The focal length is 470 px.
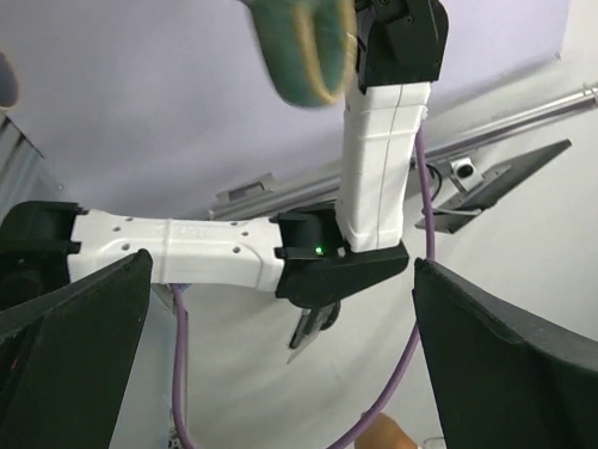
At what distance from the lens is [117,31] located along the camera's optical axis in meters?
0.583

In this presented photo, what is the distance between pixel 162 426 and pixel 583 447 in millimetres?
826

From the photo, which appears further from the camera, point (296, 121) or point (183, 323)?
point (183, 323)

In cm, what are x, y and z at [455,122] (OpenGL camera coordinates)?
(27.8, 18.2, -82.4)

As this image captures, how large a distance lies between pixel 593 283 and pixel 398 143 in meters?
1.235

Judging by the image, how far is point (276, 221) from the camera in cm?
48.4

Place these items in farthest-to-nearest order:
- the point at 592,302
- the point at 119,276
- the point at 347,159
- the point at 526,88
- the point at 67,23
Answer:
the point at 592,302
the point at 526,88
the point at 67,23
the point at 347,159
the point at 119,276

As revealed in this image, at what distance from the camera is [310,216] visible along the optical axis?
49.3 centimetres

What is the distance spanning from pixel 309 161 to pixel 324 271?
381mm

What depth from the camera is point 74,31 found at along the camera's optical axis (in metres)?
0.574

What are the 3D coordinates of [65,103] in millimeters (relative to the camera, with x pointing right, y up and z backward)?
(-324, 168, -637)

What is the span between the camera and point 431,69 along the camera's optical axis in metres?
0.332

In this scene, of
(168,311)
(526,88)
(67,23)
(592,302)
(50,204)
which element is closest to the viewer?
(50,204)

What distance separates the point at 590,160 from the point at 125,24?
95.5cm

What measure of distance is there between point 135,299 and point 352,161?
289 millimetres

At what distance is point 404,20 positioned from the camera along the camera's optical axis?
0.297 meters

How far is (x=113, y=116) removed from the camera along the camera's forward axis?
0.666 m

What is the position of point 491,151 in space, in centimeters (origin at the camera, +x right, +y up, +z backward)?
(35.1, 13.4, -84.5)

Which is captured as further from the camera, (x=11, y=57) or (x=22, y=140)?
(x=22, y=140)

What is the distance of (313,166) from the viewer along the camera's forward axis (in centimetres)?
80.6

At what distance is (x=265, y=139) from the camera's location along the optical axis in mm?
750

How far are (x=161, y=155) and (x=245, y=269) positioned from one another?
355 mm

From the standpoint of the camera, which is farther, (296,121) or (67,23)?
(296,121)
